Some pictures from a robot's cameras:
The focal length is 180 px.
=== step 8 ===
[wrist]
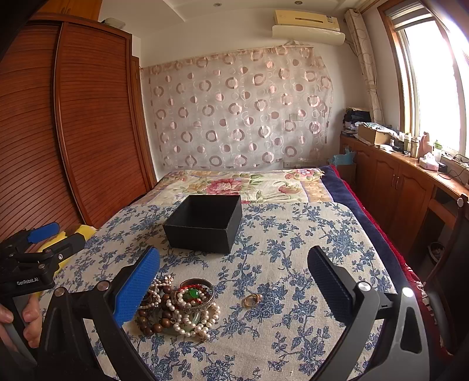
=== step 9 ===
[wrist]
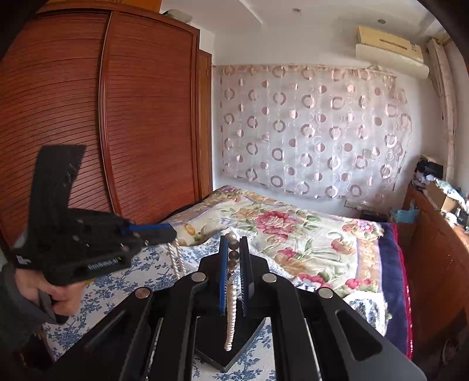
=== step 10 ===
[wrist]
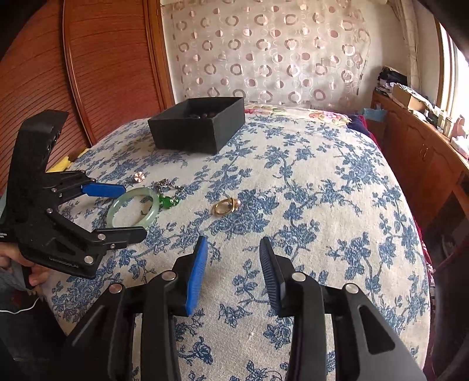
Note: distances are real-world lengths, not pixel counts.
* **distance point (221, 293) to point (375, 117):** 189.7cm
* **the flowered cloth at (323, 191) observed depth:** 19.0cm
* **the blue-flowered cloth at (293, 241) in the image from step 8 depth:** 32.9cm
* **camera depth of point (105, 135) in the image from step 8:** 91.2cm
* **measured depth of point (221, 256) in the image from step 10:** 14.6cm
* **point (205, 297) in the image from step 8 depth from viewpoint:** 22.5cm
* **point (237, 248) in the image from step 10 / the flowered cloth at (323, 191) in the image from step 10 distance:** 11.9cm
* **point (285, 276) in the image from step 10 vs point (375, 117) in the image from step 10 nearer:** point (285, 276) in the image from step 10
